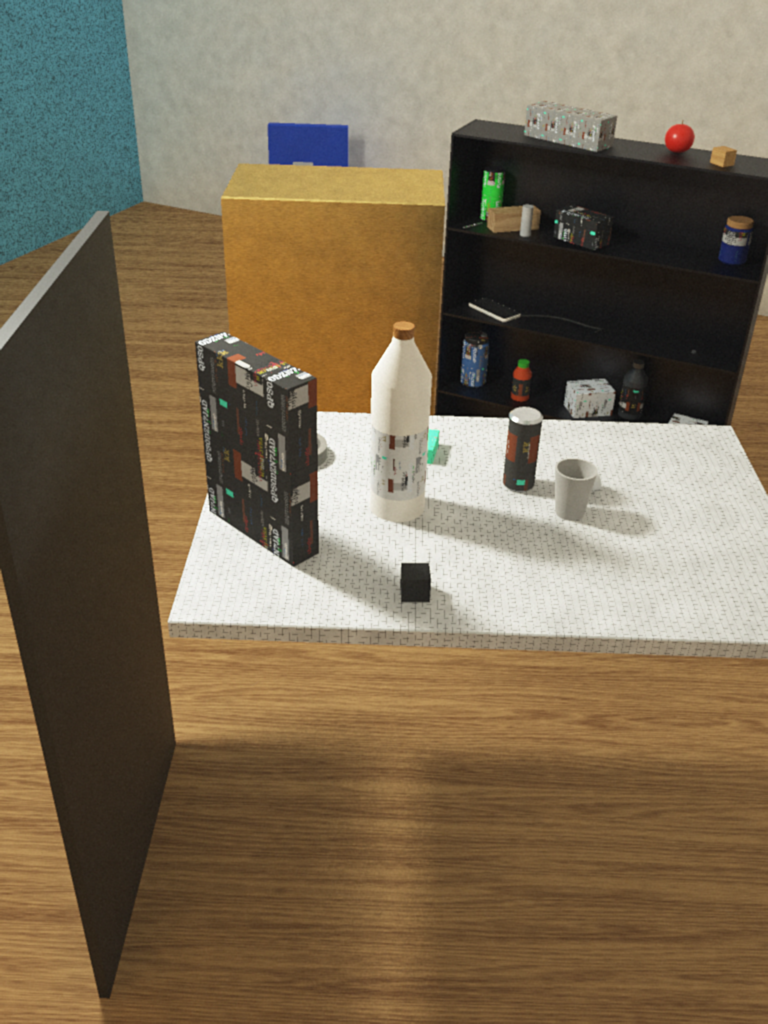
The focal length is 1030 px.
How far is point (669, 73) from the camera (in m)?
4.305
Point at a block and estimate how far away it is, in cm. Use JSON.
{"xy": [415, 582], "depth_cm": 142.5}
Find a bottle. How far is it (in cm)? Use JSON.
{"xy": [399, 429], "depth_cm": 151.6}
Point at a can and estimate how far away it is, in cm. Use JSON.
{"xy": [522, 449], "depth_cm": 163.9}
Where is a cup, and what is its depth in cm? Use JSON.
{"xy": [573, 487], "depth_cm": 158.0}
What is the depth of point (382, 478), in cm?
157.3
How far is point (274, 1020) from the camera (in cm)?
186.8
